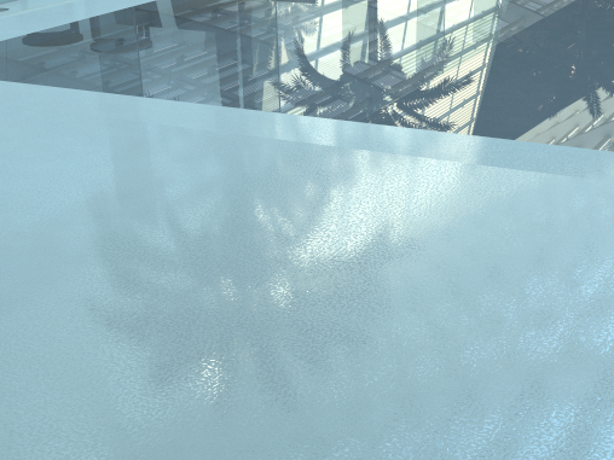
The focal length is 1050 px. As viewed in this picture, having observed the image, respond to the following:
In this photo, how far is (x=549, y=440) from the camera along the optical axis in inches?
104

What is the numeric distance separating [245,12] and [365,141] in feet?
13.1

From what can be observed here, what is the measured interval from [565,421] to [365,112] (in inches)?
134

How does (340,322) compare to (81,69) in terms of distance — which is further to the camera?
(81,69)

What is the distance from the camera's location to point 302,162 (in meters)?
4.92

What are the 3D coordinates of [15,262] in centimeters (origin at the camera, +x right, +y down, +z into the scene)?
(-106, 12, 388)

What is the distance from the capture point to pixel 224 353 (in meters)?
3.15

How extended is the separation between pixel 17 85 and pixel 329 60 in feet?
6.57

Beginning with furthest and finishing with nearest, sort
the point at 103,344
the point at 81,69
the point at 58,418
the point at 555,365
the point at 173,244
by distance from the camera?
the point at 81,69
the point at 173,244
the point at 103,344
the point at 555,365
the point at 58,418

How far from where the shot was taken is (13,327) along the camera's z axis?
3357 millimetres

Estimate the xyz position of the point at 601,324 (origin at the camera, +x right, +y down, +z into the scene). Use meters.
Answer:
(0.92, 0.29, 3.26)

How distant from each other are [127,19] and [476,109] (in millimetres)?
3883

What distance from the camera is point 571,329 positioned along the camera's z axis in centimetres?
323

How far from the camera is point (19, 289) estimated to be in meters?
3.65

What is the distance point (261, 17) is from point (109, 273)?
534 cm

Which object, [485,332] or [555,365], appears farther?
[485,332]

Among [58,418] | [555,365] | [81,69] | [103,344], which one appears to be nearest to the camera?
[58,418]

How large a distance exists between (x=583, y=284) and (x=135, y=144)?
2.55 meters

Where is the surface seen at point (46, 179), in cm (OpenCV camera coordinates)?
(-116, -22, 479)

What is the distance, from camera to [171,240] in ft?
13.2

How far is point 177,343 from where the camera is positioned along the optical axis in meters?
3.22

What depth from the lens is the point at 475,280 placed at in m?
3.60
